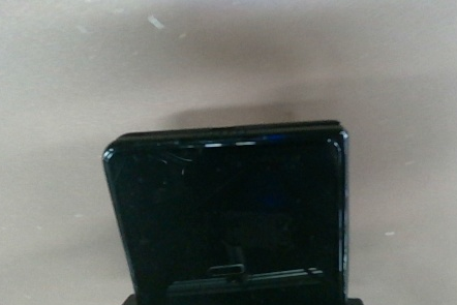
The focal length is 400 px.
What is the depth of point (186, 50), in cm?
15.4
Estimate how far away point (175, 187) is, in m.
0.117
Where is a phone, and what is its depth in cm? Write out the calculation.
Location: (233, 212)
Edge pixels: (130, 267), (345, 267)
Size in the image = 345 - 130 = 215 px
Actual size ≈ 6.8 cm
Distance = focal length × actual size / size in the image = 400 × 6.8 / 215 = 12.7 cm
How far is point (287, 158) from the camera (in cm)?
11.3
